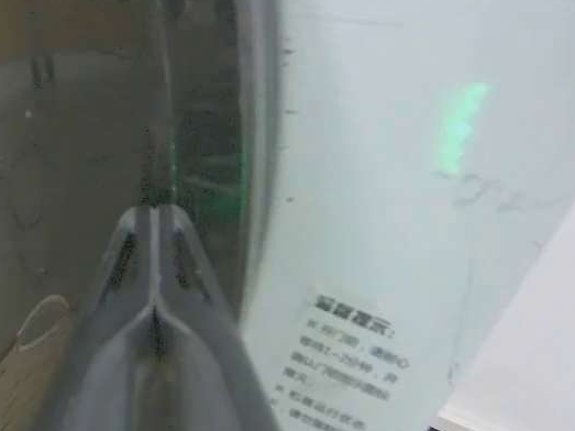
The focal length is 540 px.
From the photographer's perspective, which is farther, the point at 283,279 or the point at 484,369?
the point at 484,369

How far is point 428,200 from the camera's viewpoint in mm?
143

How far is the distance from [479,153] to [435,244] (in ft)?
0.082

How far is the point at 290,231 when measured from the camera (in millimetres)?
152

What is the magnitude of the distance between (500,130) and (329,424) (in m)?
0.099

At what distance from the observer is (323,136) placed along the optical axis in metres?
0.141

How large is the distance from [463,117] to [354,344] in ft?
0.224

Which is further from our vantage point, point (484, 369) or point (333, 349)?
point (484, 369)

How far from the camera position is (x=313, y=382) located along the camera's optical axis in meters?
0.170

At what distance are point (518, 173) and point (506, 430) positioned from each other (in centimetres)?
73.2

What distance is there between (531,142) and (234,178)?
66mm

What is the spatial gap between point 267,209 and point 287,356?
4.8 cm

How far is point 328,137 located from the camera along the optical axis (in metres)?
0.141

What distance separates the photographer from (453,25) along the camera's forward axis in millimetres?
127

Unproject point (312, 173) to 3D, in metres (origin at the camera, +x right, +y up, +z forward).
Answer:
(0.006, 0.011, 0.145)

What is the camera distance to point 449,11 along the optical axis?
126 mm

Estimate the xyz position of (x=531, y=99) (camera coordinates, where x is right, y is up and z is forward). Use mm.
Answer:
(51, 25, 132)

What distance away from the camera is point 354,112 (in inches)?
5.41

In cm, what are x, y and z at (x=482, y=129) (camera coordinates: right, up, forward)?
(4.3, 2.0, 13.5)

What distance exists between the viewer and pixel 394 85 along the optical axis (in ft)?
0.439
